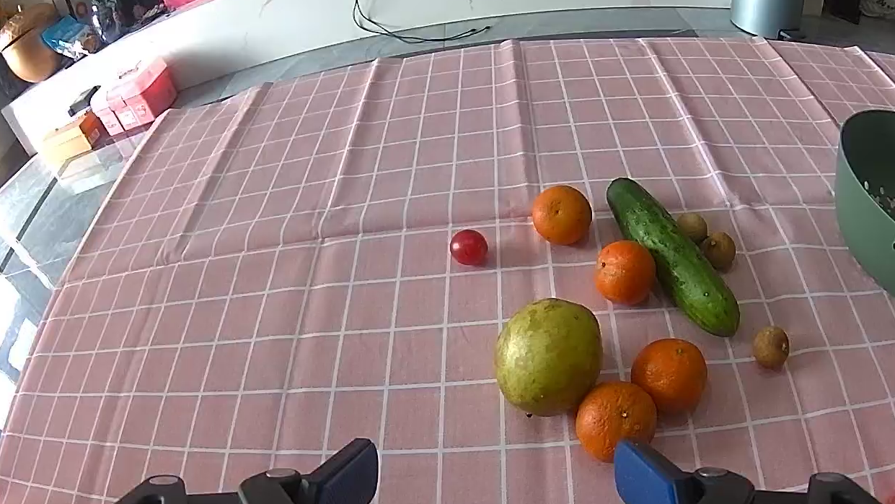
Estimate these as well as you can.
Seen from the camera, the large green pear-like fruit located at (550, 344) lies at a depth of 11.5 in.
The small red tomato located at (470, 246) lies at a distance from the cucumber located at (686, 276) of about 6.2 in.
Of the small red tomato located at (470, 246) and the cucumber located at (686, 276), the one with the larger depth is the small red tomato.
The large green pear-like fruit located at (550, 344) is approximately 2.4 in in width.
